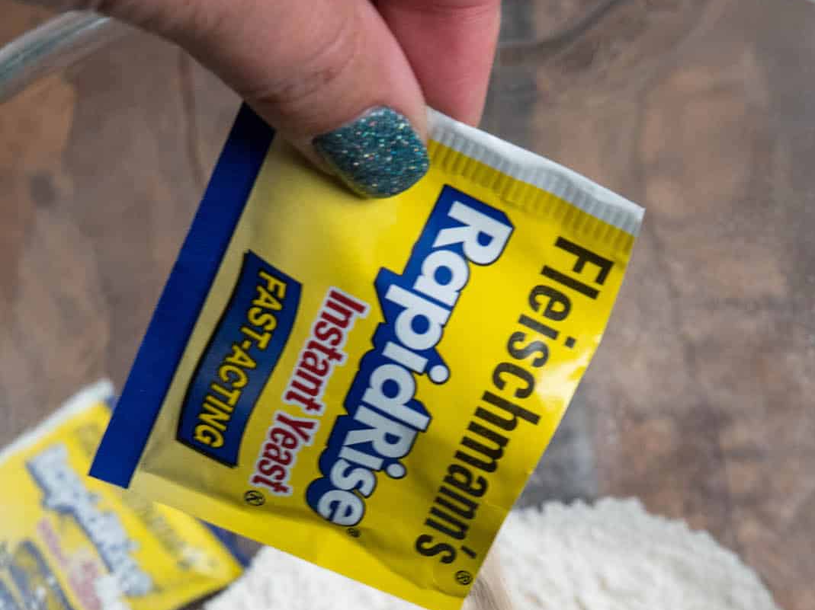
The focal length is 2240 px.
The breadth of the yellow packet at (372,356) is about 8.2 centimetres.
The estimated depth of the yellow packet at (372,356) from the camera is 37.1 centimetres.
